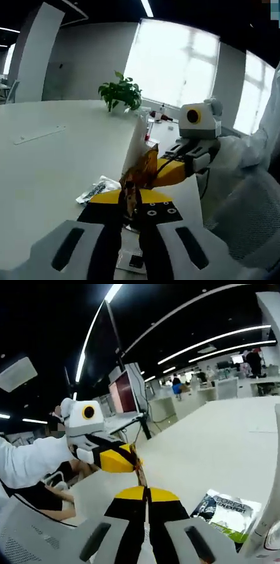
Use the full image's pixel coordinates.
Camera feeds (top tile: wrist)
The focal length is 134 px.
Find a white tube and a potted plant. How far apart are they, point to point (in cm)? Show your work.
White tube: pixel (135, 143), depth ≈ 27.6 cm
Potted plant: pixel (121, 93), depth ≈ 102.3 cm
Difference across the image ≈ 31.7 cm
Depth difference = 102.3 - 27.6 = 74.7 cm
Straight-line distance = √(difference across the image² + depth difference²) = √(31.7² + 74.7²) = 81.1 cm
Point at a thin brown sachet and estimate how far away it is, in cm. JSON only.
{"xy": [140, 167], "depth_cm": 13.2}
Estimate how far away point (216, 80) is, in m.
2.037
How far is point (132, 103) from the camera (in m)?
1.120
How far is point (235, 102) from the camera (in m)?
1.972
